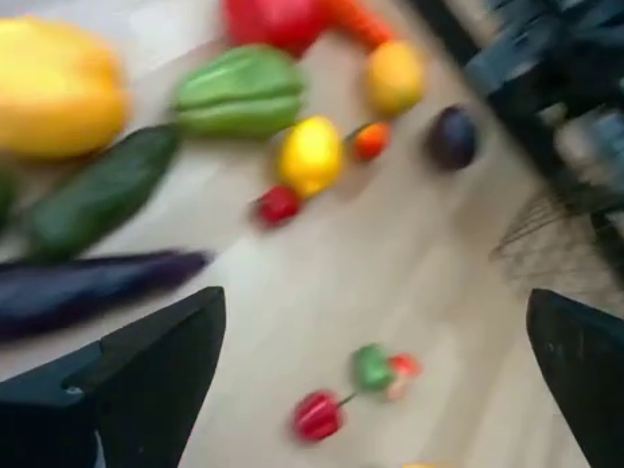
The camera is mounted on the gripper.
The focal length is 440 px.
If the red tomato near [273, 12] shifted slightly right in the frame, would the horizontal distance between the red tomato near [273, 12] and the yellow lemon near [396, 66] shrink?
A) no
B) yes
B
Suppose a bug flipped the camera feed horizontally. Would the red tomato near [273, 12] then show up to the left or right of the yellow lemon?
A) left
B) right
B
